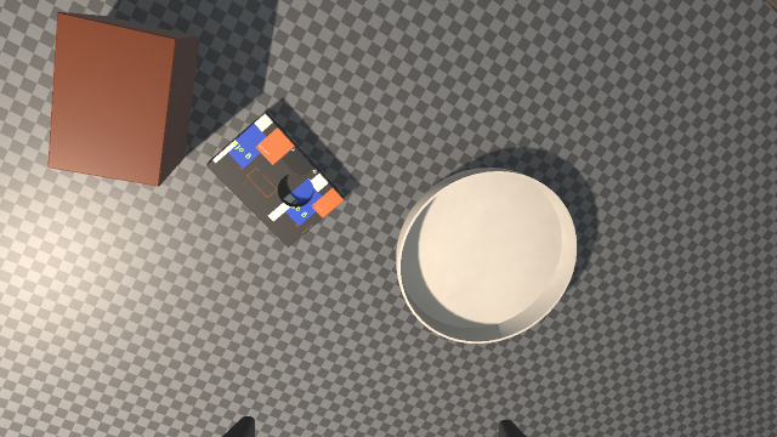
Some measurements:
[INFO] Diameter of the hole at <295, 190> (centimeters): 2.4
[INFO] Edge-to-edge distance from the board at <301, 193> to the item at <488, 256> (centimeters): 4.8
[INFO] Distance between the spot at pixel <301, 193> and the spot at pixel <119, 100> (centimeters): 13.7
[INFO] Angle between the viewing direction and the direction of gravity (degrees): 20
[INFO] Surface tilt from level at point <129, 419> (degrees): 0
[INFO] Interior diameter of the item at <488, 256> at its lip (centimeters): 13.4
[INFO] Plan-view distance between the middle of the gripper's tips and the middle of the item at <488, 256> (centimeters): 13.3
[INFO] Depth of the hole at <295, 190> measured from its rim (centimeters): 0.9
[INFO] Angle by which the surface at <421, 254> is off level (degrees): 0
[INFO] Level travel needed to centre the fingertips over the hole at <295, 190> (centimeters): 2.1
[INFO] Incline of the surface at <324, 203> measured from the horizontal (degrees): 0
